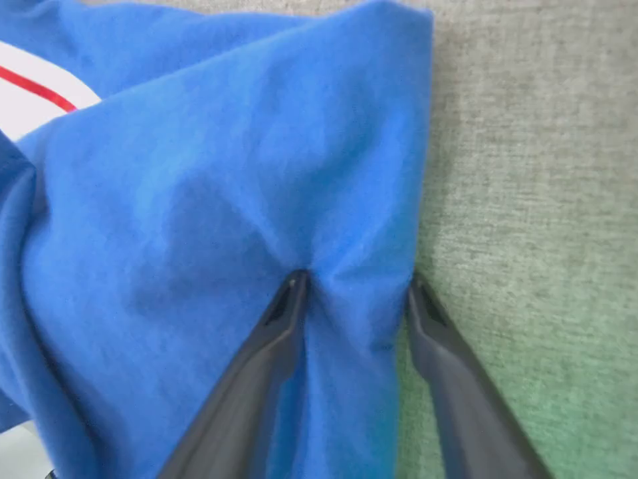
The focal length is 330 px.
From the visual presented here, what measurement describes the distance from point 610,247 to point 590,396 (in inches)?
1.44

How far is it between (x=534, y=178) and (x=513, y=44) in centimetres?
3.4

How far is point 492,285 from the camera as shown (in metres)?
0.078

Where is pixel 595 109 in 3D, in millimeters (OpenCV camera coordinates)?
(63, -30, 67)

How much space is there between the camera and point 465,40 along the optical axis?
7.8 cm

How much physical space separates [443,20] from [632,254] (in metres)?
0.073

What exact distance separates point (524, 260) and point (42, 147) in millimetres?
176

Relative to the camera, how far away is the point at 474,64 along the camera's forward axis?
0.078 m

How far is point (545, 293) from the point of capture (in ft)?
0.241

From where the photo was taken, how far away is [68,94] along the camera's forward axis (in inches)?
5.94

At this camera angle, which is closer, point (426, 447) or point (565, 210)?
point (565, 210)

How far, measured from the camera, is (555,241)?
72mm

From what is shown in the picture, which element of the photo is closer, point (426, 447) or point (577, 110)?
point (577, 110)

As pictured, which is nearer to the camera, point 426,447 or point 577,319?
point 577,319

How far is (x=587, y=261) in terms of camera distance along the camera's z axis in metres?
0.069

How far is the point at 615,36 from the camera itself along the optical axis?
0.065 m

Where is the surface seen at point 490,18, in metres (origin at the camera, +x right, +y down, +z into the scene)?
(0.043, -0.056, 0.076)

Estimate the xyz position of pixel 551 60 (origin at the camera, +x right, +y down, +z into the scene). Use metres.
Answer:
(0.055, -0.043, 0.070)

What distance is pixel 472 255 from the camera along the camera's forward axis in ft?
0.262

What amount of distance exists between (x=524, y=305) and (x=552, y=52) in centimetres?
6.1

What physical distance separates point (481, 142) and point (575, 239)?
3.2 cm
